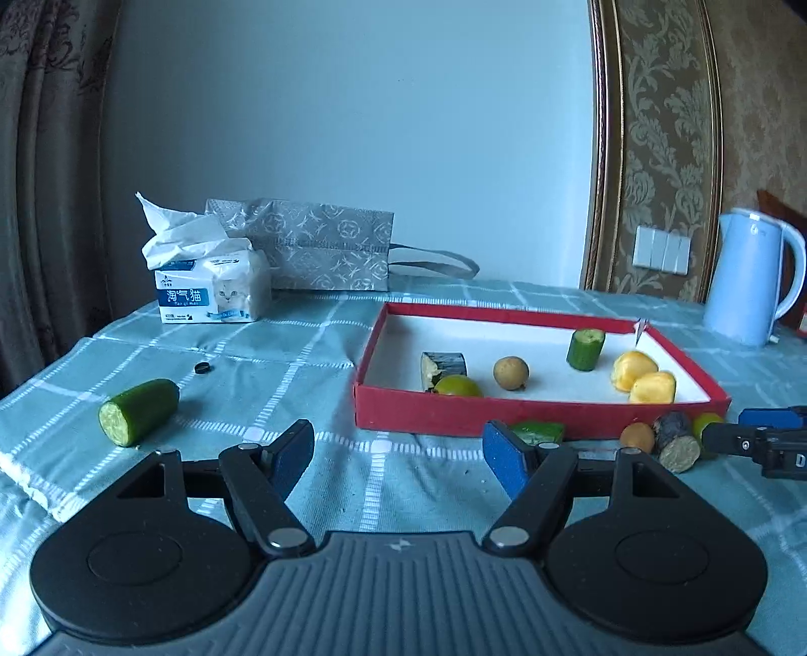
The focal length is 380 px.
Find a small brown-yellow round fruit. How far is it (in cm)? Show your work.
Pixel: (511, 372)
Opposite edges: (511, 356), (511, 390)
Apparent size = 390 - 356 = 34 px
Physical size ≈ 2.7 cm
Distance from the camera = focal length · physical size / apparent size = 380 · 2.7 / 34 = 30.2 cm
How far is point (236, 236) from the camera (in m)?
0.451
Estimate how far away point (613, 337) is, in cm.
39.7
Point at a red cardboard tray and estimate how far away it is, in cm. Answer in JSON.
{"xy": [528, 340], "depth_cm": 39.7}
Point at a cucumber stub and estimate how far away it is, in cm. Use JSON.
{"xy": [130, 415], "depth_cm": 19.8}
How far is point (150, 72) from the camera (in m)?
0.645
